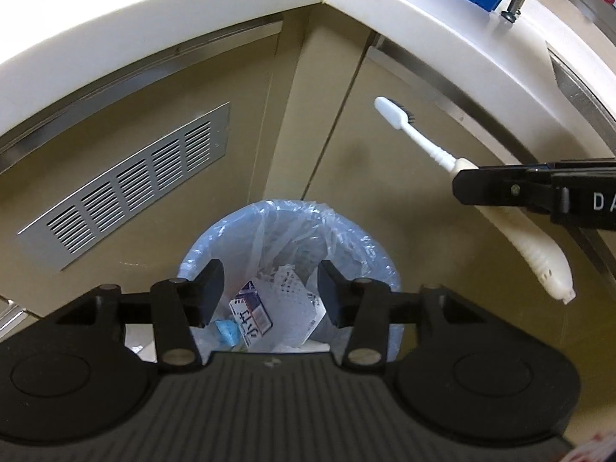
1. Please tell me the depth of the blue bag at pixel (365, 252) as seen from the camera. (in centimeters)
about 34.9 cm
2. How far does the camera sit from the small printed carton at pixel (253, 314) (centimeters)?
about 37.3 cm
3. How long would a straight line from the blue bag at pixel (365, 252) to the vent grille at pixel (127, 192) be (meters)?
about 0.263 m
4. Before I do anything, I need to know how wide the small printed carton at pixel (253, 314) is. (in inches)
about 1.6 in
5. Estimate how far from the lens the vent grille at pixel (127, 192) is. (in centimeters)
about 27.0 cm
